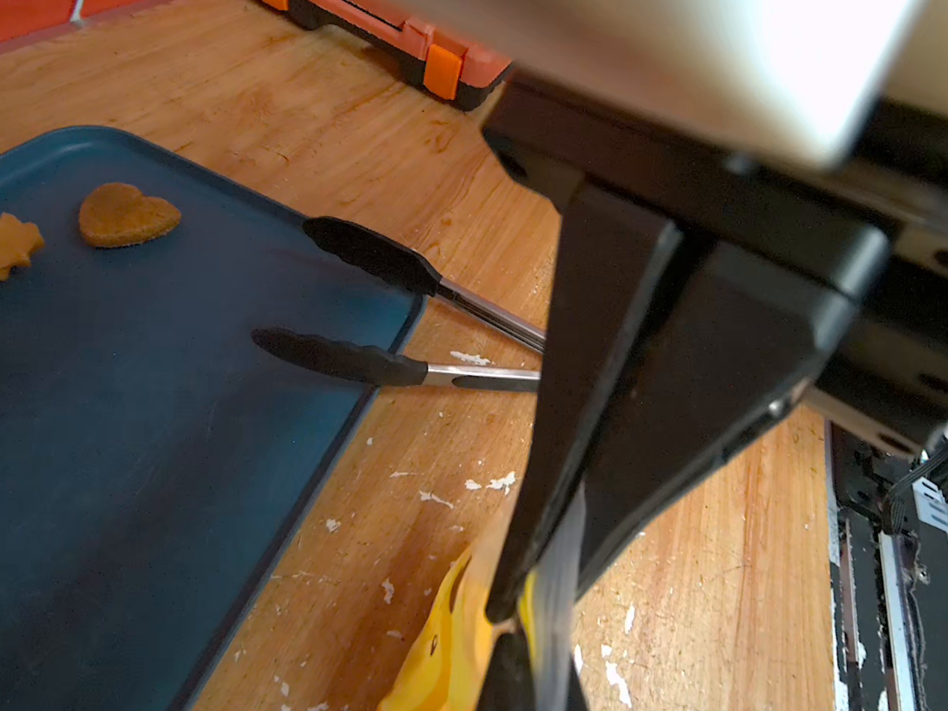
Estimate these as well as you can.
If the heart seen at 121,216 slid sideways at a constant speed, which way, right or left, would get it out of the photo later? right
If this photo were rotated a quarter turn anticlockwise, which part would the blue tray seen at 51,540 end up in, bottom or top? bottom
